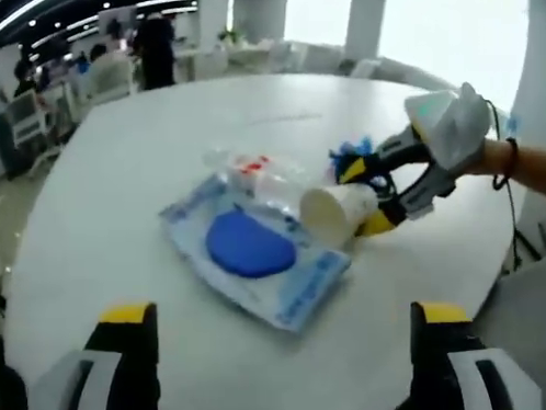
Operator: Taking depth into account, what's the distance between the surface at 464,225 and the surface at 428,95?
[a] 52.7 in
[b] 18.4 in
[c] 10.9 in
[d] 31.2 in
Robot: c
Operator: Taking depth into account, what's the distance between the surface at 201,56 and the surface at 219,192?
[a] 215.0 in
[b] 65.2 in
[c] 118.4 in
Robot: c
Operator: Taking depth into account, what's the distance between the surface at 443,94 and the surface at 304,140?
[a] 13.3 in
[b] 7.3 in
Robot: a
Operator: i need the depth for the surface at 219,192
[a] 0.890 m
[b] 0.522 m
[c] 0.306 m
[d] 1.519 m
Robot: c
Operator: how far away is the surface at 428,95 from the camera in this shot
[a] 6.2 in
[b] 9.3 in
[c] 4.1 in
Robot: a
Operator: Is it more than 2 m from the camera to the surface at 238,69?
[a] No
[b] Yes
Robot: b
